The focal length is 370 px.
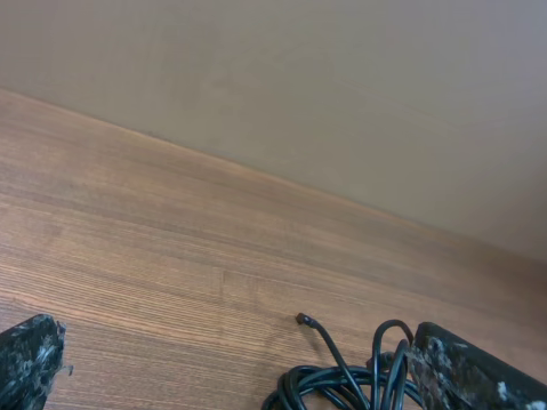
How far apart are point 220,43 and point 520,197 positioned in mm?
619

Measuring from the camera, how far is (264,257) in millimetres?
433

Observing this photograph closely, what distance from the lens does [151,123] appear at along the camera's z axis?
0.579 m

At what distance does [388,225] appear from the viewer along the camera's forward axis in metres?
0.666

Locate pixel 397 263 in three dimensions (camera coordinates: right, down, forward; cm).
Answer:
(18.2, 8.6, 56.2)

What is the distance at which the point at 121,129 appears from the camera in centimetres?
55.6

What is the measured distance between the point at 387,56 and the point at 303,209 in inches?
10.31

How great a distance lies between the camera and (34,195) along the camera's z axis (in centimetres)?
35.5

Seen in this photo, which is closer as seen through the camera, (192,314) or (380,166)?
(192,314)

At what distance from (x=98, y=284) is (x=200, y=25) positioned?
38.9 centimetres

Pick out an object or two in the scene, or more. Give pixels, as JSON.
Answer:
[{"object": "cables", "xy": [343, 383]}]

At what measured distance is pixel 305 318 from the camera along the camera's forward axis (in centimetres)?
36.4

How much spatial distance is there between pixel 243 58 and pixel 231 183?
18.5 centimetres

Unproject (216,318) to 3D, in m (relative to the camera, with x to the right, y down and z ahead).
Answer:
(-0.051, 0.100, 0.325)

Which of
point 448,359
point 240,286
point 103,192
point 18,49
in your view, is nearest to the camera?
point 448,359

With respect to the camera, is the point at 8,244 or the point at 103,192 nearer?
the point at 8,244

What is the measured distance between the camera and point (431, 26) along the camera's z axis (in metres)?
0.556

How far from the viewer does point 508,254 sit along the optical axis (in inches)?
31.33
